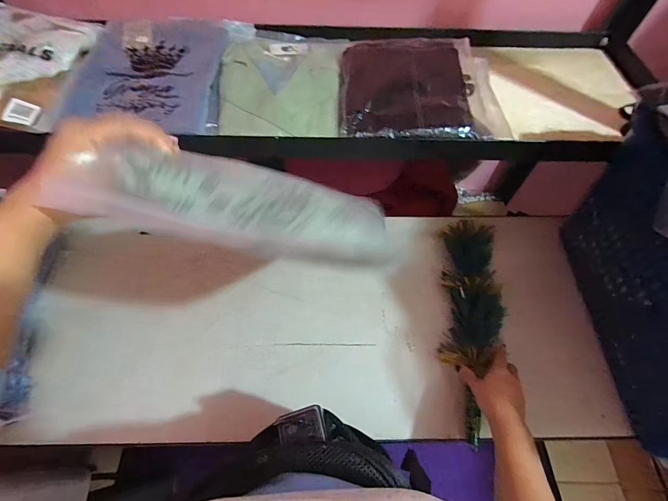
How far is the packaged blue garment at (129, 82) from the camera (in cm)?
68.3
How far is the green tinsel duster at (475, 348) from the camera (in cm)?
60.1
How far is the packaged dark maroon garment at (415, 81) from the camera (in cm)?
65.4
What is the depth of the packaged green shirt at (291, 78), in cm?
68.4
